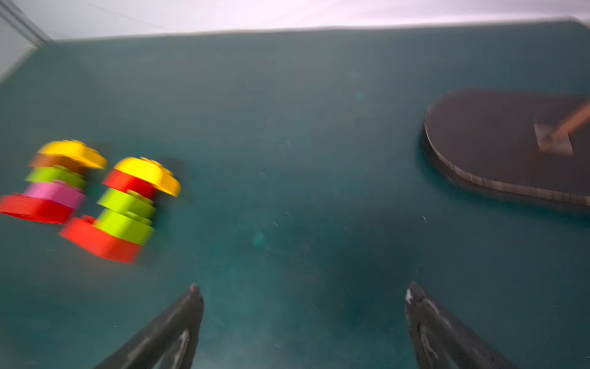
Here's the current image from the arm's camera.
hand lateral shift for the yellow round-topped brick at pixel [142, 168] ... 17.9 centimetres to the left.
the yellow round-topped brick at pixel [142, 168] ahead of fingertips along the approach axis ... 15.3 centimetres.
